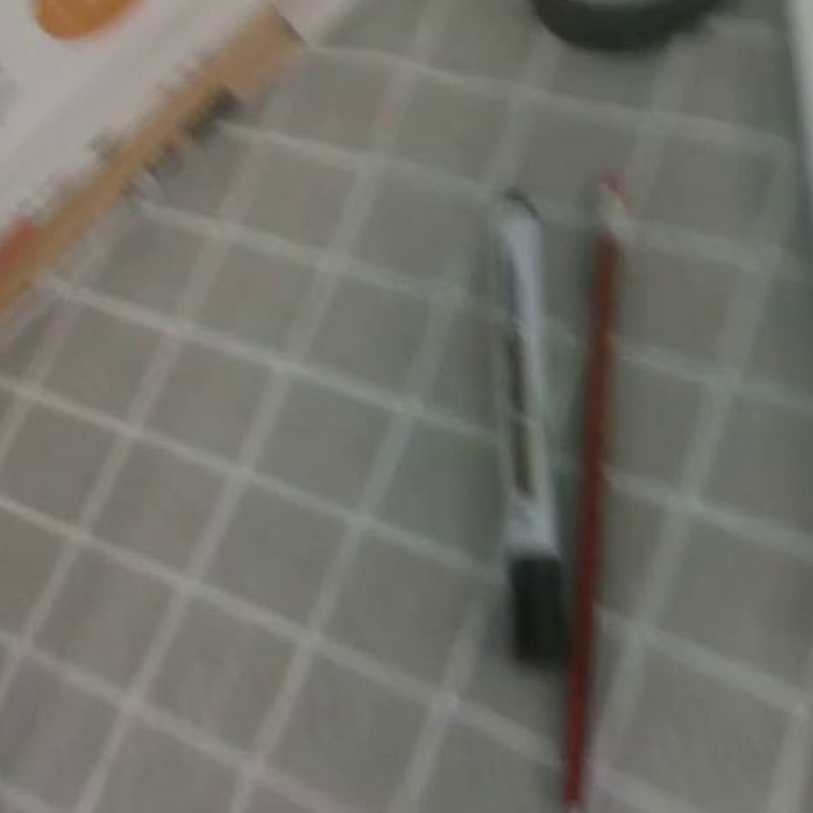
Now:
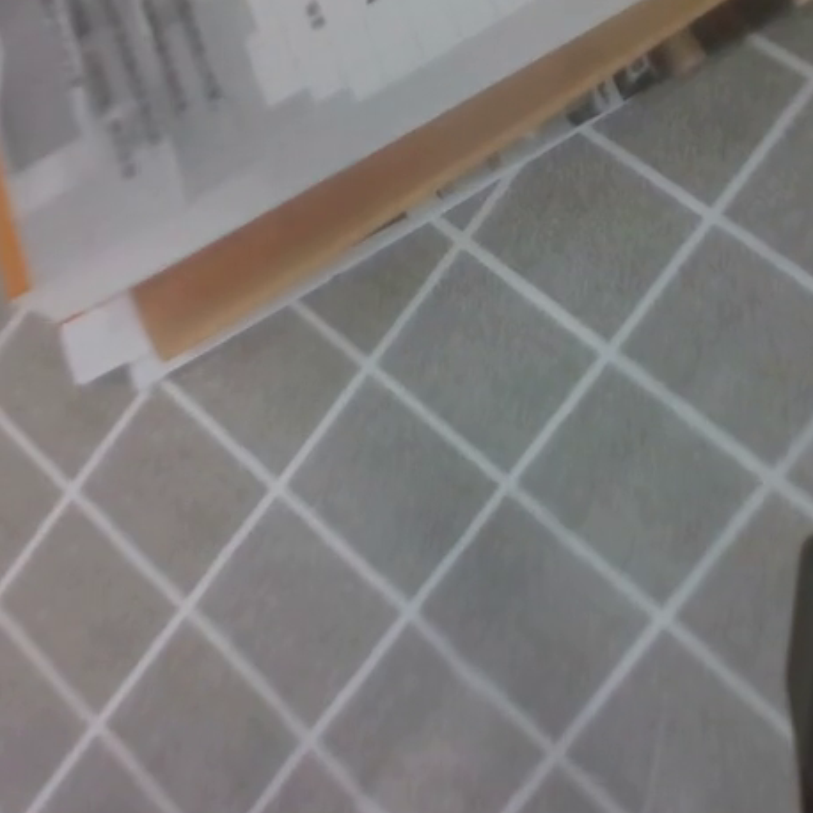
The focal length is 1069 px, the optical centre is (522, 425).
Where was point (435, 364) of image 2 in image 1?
[64, 366]
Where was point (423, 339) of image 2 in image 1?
[54, 354]
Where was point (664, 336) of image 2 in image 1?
[202, 297]
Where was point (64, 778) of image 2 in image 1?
out of view
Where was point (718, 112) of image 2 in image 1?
[210, 168]
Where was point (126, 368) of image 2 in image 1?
out of view
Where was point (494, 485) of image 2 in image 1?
[113, 422]
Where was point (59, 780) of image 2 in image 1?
out of view
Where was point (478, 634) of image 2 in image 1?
[118, 515]
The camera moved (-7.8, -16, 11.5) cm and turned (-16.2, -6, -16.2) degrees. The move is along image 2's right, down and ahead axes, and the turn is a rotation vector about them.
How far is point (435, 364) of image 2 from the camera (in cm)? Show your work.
In image 1: (64, 366)
Lens distortion: small
Corrected for the turn = (64, 366) rotated by (16.2, 6, 16.2) degrees = (241, -56)
Disparity in y = -56 - 364 = -420 px
Pixels from centre = -56 - 425 = -481 px
Depth = (focal length * move down - pixels from centre * move ahead) / disparity = (1069 * (-16) - (-481) * 11.5) / (-420) = (-17104 - (-5531.5)) / (-420) = -11572.5 / (-420) = 27.6 cm
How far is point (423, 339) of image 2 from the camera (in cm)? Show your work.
In image 1: (54, 354)
Lens distortion: small
Corrected for the turn = (54, 354) rotated by (16.2, 6, 16.2) degrees = (234, -72)
Disparity in y = -72 - 339 = -411 px
Pixels from centre = -72 - 425 = -497 px
Depth = (focal length * move down - pixels from centre * move ahead) / disparity = (1069 * (-16) - (-497) * 11.5) / (-411) = (-17104 - (-5715.5)) / (-411) = -11388.5 / (-411) = 27.7 cm
